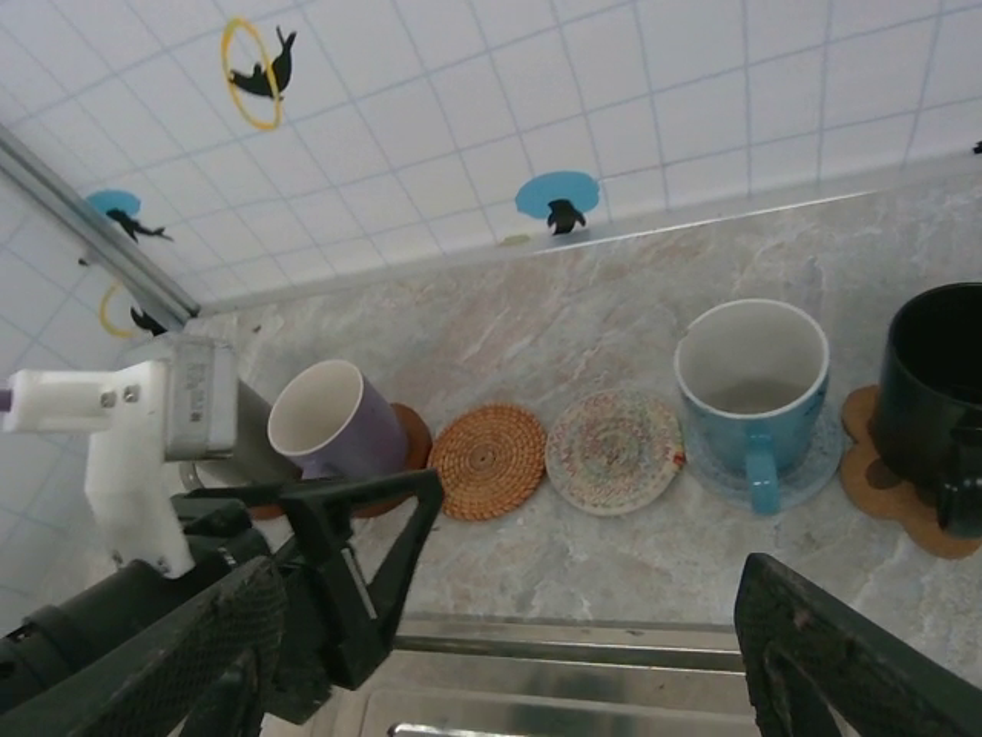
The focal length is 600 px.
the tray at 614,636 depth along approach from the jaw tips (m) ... 0.194
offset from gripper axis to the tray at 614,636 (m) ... right 0.069 / down 0.241
